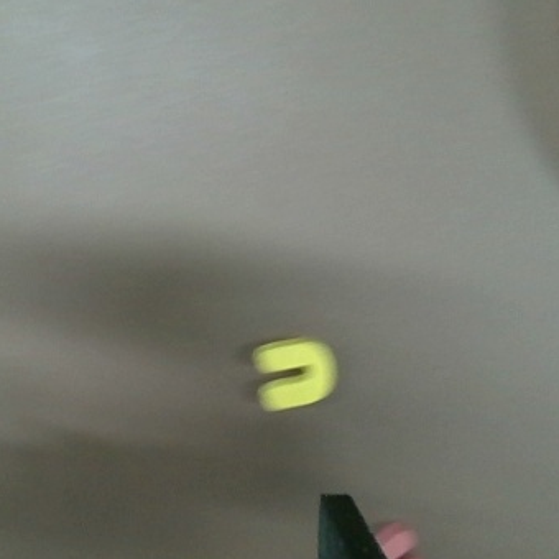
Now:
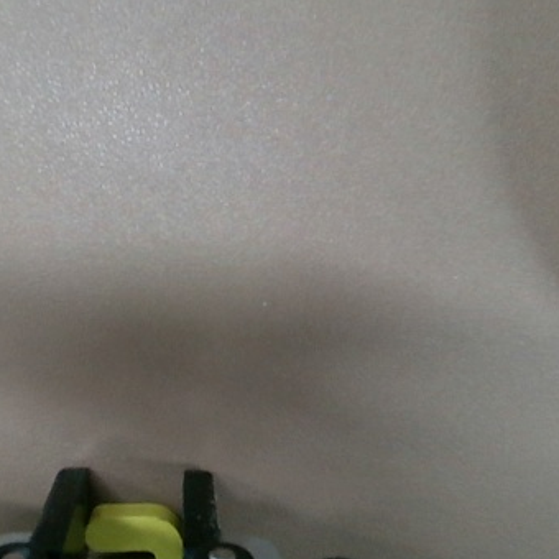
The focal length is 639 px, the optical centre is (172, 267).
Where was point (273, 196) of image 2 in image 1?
[362, 120]
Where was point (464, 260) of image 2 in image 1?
[490, 155]
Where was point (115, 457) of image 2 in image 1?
[264, 308]
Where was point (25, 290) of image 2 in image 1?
[198, 198]
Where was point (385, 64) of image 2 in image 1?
[434, 24]
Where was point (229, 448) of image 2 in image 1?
[340, 294]
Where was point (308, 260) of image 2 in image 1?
[387, 163]
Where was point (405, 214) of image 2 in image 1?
[450, 127]
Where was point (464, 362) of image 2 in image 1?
[492, 224]
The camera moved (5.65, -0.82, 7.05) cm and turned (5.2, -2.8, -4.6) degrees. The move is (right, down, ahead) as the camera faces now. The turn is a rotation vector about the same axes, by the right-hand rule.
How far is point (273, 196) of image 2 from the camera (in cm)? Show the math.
Match in image 1: (362, 120)
Lens distortion: small
Without the rotation = (362, 120) rotated by (-5.2, 2.8, 4.6) degrees = (402, 195)
Shift in x = 402 - 273 = 129 px
Pixels from centre = 402 - 172 = 230 px
Depth = (focal length · move right - pixels from centre · move ahead) / shift = (639 · 5.65 - 230 · 7.05) / 129 = (3610.35 - 1621.5) / 129 = 1988.85 / 129 = 15.4 cm
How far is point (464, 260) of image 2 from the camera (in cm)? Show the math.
Match in image 1: (490, 155)
Lens distortion: small
Without the rotation = (490, 155) rotated by (-5.2, 2.8, 4.6) degrees = (532, 239)
Shift in x = 532 - 464 = 68 px
Pixels from centre = 532 - 172 = 360 px
Depth = (focal length · move right - pixels from centre · move ahead) / shift = (639 · 5.65 - 360 · 7.05) / 68 = (3610.35 - 2538) / 68 = 1072.35 / 68 = 15.8 cm
